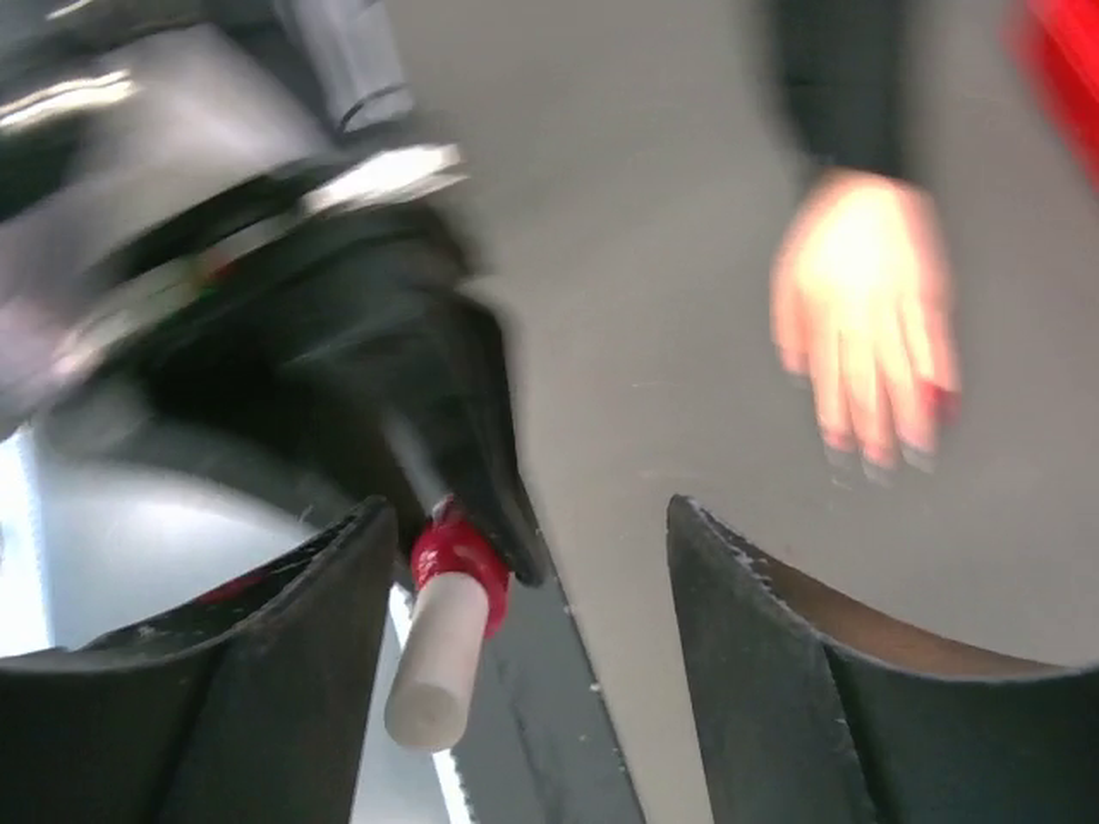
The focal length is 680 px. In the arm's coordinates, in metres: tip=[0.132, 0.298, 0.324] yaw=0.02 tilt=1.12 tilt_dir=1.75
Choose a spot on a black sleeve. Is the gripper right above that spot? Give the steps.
Black sleeve: at (837, 52)
Spot straight below the gripper: (681, 547)
Gap right in the picture ≈ 0.115 m
Gap up in the picture ≈ 0.300 m
Picture right, in the arm's axes = (cos(yaw), sin(yaw)) = (cos(0.02), sin(0.02)) = (1.000, 0.020)
Picture up, in the arm's axes = (-sin(yaw), cos(yaw)) = (-0.020, 1.000)
Move = gap right × picture right + gap up × picture up = 0.115 × (1.000, 0.020) + 0.300 × (-0.020, 1.000) = (0.109, 0.302) m
Goal = tip + move = (0.132, 0.298) + (0.109, 0.302) = (0.241, 0.600) m
Distance to move = √(0.109² + 0.302²) = 0.321 m
Lined up (within 0.02 m)? 0.321 ≥ 0.02, so no
